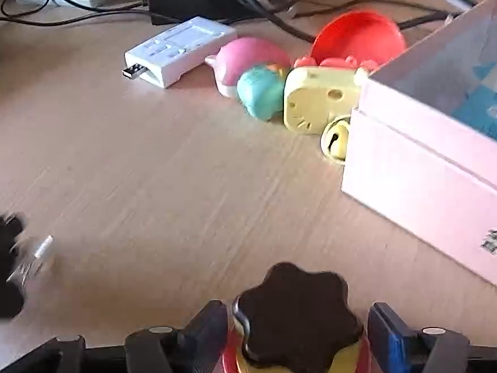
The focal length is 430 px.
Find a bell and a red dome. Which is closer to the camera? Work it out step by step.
Bell: at (335, 135), depth ≈ 22.4 cm
Red dome: at (358, 36), depth ≈ 25.5 cm
Comparison: 22.4 < 25.5
Closer to the camera: bell
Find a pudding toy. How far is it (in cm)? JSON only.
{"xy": [296, 345], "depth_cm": 11.1}
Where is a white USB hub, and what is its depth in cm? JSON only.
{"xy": [176, 50], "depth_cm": 27.4}
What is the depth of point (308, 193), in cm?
21.6
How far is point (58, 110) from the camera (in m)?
0.261
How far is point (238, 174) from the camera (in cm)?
22.4
